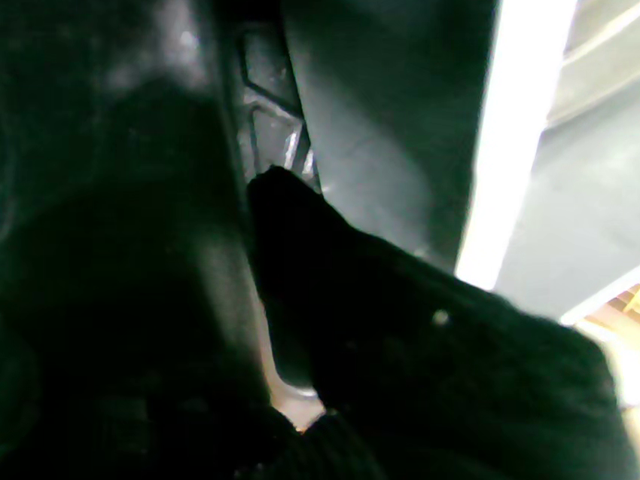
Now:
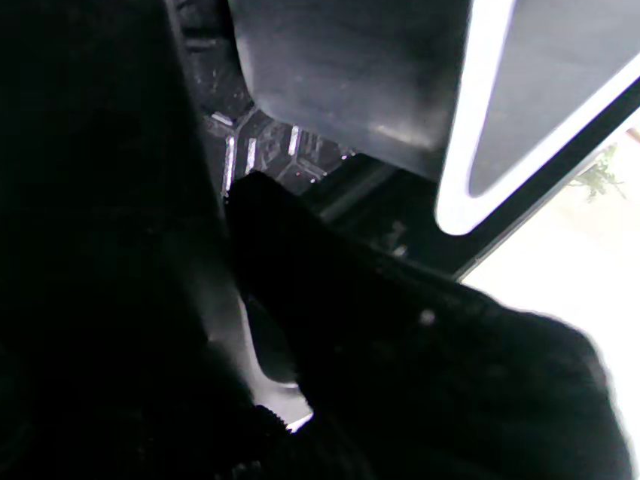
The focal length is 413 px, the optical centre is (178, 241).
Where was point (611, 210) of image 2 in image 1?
out of view
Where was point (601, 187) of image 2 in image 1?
out of view
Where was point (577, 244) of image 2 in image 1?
out of view
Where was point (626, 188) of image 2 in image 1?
out of view
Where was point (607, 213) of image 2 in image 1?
out of view
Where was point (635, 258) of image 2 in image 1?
out of view
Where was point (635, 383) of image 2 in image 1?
out of view
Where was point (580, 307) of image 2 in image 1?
out of view
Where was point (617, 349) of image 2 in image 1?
out of view
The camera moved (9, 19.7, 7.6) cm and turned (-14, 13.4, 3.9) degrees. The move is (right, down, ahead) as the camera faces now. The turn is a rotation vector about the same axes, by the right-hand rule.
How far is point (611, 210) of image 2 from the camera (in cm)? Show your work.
Same point in image 1: out of view, so can't triangulate
Estimated depth ≈ 68.0 cm
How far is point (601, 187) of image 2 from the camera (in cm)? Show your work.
Same point in image 1: out of view, so can't triangulate
Estimated depth ≈ 70.1 cm
